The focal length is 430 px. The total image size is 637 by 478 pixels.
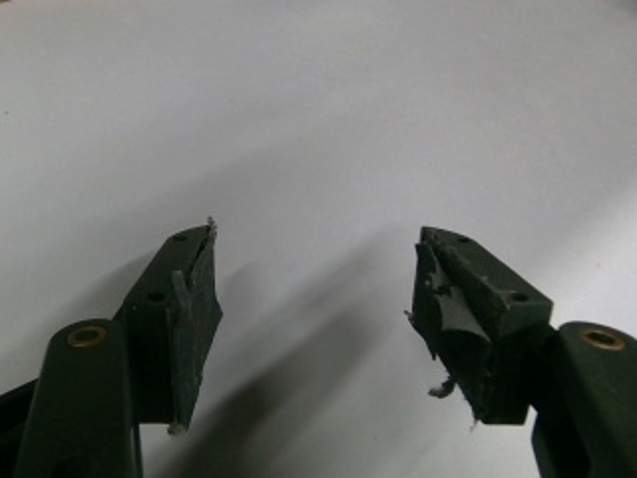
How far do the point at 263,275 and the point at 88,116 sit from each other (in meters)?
0.073

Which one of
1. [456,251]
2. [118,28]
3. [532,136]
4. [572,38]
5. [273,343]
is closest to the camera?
[456,251]

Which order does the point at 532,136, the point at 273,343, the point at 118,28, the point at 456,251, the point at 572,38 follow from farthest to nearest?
the point at 572,38, the point at 532,136, the point at 118,28, the point at 273,343, the point at 456,251

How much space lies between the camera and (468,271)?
84 mm

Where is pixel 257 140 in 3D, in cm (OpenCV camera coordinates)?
(-2.0, -3.2, 14.0)

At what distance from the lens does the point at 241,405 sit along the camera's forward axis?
10.6 cm

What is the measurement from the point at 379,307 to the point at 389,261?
0.016m

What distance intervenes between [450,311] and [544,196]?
0.346 feet

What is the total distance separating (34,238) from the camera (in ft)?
0.351

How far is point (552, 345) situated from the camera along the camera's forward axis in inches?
2.80

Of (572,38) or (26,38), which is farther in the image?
(572,38)

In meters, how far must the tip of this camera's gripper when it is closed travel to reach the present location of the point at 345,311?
0.019

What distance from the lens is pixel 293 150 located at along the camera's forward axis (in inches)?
5.62

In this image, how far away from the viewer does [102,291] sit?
0.351ft

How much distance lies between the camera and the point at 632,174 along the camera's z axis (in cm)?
18.6

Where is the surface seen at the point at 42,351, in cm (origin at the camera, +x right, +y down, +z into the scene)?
(-6.6, 2.7, 9.7)

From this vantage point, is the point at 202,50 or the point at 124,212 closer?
the point at 124,212

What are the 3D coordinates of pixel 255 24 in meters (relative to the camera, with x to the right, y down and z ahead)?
(-0.024, -0.081, 0.162)

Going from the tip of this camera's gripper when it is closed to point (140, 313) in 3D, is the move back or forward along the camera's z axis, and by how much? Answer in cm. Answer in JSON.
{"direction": "back", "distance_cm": 5.0}

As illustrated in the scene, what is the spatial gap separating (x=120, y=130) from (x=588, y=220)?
0.167m

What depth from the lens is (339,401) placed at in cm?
11.4

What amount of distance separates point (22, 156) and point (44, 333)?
0.052m

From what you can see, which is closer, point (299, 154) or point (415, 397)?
point (415, 397)

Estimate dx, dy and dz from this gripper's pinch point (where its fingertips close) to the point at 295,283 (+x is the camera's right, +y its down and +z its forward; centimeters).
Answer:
(-0.6, 0.5, 1.0)

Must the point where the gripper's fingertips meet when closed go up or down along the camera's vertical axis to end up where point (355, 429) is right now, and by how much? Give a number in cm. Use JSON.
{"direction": "down", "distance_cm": 4.1}

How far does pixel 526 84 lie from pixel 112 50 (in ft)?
0.544

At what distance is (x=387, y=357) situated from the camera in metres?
0.123
